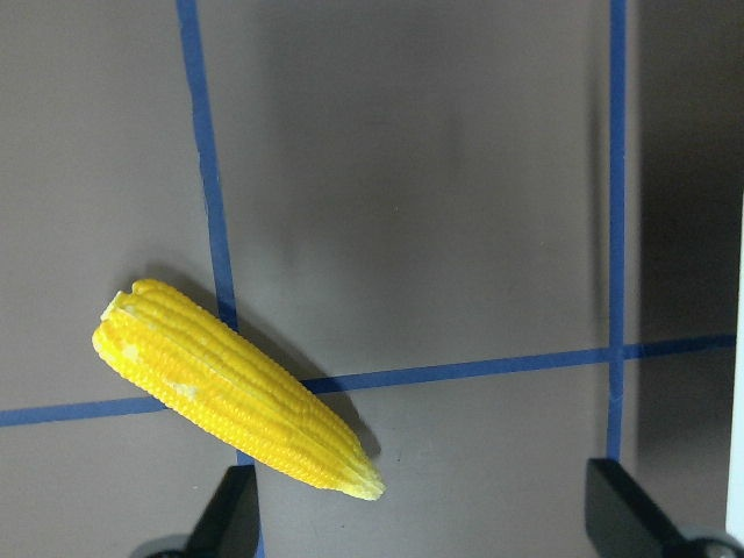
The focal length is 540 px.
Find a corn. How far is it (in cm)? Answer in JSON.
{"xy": [156, 337], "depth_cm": 26.6}
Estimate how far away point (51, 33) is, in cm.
27.6
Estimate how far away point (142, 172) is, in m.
0.295
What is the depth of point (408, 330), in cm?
33.1
